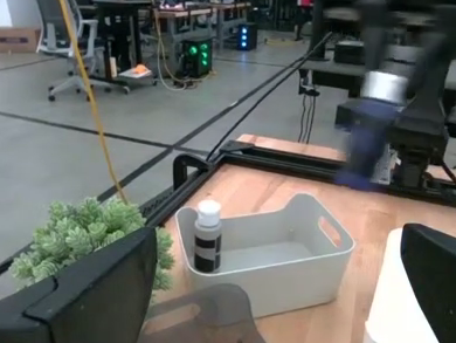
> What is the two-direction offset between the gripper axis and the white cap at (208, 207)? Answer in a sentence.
The gripper should go 5.1cm left and 14.1cm down.
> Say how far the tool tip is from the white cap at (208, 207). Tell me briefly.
Distance from the fingertips to the white cap at (208, 207): 34.9cm.
